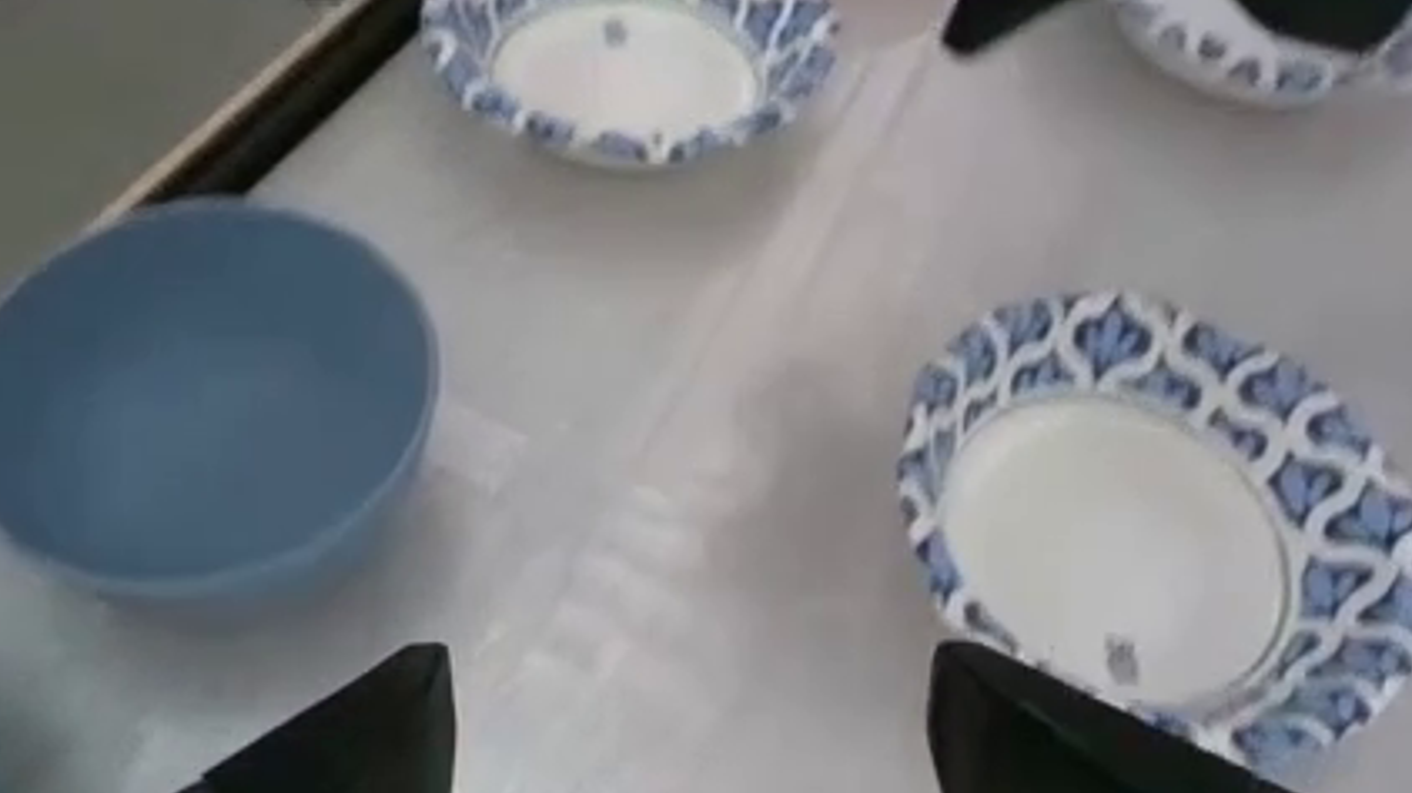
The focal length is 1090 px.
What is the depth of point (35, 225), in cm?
148.0
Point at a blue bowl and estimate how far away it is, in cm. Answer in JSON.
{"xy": [199, 376], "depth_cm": 40.7}
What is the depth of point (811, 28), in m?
0.503
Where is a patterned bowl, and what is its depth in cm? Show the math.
Pixel: (624, 18)
Endpoints: (423, 31), (834, 31)
Size in the image = 834 - 423 = 411 px
Real size: about 18.8 cm
Distance = focal length * real size / size in the image = 1090 * 18.8 / 411 = 49.9 cm
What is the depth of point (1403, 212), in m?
0.534
